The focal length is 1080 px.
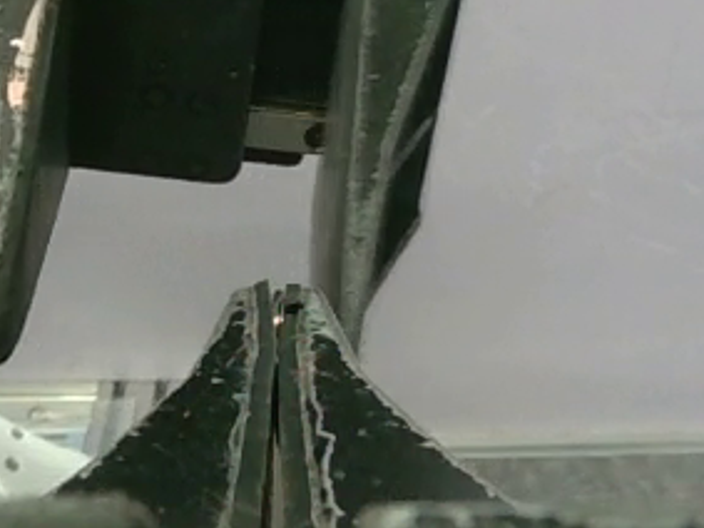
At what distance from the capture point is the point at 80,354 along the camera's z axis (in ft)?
2.496

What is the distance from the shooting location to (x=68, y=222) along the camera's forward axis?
2.317 ft

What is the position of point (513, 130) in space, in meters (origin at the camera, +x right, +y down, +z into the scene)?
(0.103, -0.087, 0.700)

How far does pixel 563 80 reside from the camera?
2.252 feet

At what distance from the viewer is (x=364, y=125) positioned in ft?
0.589

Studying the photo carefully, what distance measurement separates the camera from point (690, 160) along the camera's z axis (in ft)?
2.363

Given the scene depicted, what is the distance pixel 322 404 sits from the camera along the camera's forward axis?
0.101 meters

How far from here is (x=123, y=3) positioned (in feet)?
0.701

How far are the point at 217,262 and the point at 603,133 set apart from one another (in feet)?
0.884

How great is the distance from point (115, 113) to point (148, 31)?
0.020m

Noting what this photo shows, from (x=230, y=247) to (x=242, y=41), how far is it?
51.2 centimetres

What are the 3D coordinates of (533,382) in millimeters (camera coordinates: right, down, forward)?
(129, 84, 793)

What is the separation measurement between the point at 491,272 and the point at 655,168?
129 mm

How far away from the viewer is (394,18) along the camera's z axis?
0.610 feet

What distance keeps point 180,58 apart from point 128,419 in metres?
0.545

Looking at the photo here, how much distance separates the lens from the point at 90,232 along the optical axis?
0.710m

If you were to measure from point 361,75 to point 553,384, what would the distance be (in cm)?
64.1

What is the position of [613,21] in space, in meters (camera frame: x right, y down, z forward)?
(0.162, -0.152, 0.671)
